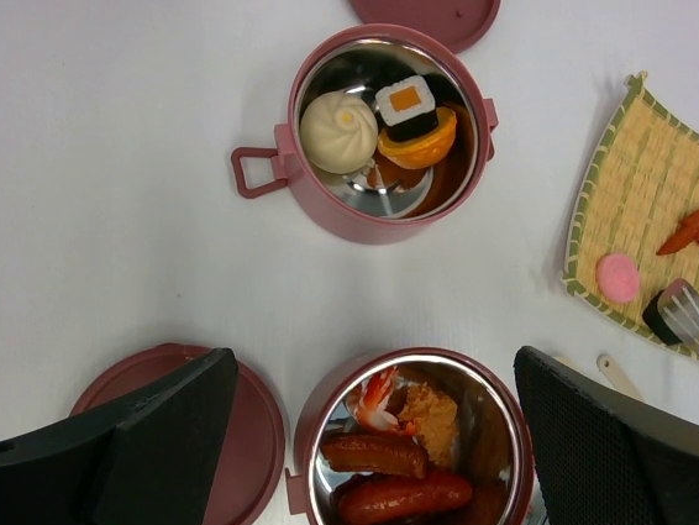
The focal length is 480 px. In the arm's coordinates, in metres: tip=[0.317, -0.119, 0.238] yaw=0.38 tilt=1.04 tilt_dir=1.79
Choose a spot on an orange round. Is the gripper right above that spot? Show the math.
Orange round: at (420, 153)
Spot straight below the gripper: (297, 364)
Offset right in the picture ≈ 0.079 m
Offset up in the picture ≈ 0.150 m
Picture right, in the arm's axes = (cos(yaw), sin(yaw)) = (cos(0.38), sin(0.38)) = (0.929, 0.371)
Picture up, in the arm's axes = (-sin(yaw), cos(yaw)) = (-0.371, 0.929)
Move = offset right · picture right + offset up · picture up = 0.079 · (0.929, 0.371) + 0.150 · (-0.371, 0.929) = (0.018, 0.169) m
Target = tip + move = (0.317, -0.119) + (0.018, 0.169) = (0.335, 0.050) m
Length of the move = √(0.018² + 0.169²) = 0.170 m
Lined up (within 0.02 m)? 0.170 ≥ 0.02, so no
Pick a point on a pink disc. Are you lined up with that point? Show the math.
Pink disc: at (618, 272)
Spot straight below the gripper: (297, 364)
Offset right in the picture ≈ 0.276 m
Offset up in the picture ≈ 0.080 m
Picture right, in the arm's axes = (cos(yaw), sin(yaw)) = (cos(0.38), sin(0.38)) = (0.929, 0.371)
Picture up, in the arm's axes = (-sin(yaw), cos(yaw)) = (-0.371, 0.929)
Move = offset right · picture right + offset up · picture up = 0.276 · (0.929, 0.371) + 0.080 · (-0.371, 0.929) = (0.227, 0.177) m
Target = tip + move = (0.317, -0.119) + (0.227, 0.177) = (0.544, 0.058) m
Length of the move = √(0.227² + 0.177²) = 0.288 m
Lined up (within 0.02 m)? 0.288 ≥ 0.02, so no
